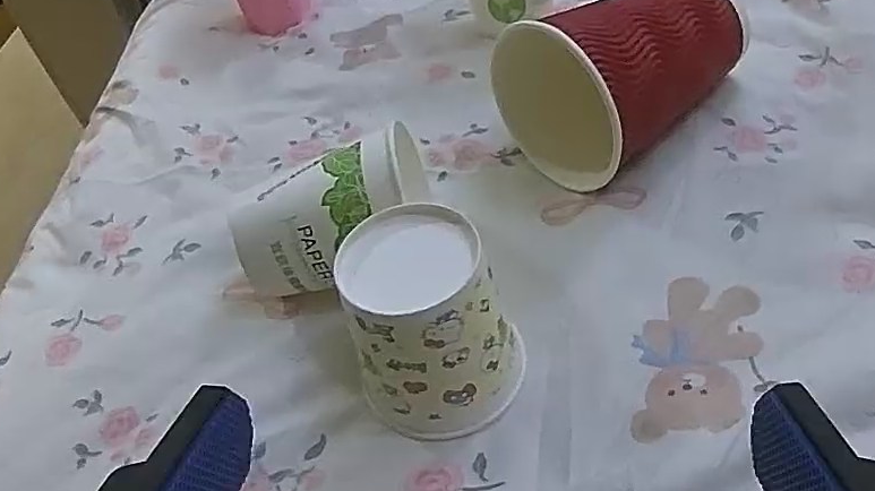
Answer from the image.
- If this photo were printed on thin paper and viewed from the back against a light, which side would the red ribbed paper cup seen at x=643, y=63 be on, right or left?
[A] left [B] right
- A
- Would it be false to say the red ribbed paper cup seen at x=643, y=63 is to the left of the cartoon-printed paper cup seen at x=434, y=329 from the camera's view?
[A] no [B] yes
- B
